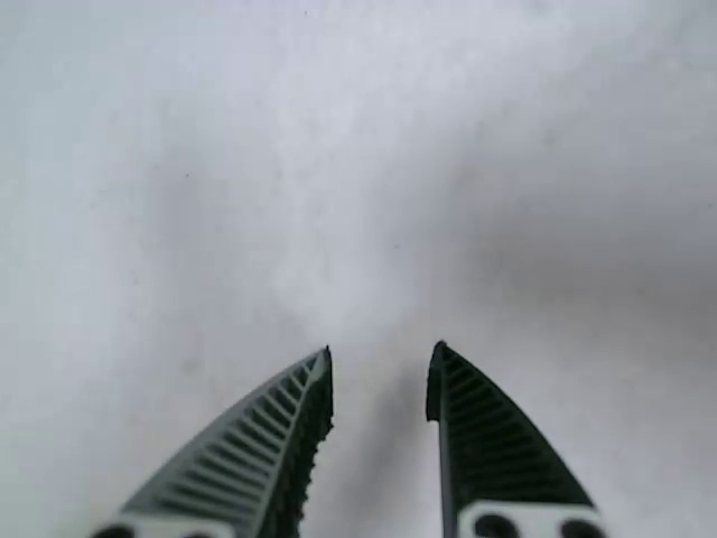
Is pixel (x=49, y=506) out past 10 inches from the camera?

no

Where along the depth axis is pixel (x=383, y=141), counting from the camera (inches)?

Somewhere near 6.3 inches.

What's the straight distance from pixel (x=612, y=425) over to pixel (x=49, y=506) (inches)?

Close to 6.8 inches.

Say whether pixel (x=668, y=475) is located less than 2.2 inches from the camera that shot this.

no

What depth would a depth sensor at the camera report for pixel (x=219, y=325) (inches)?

Depth: 6.4 inches.

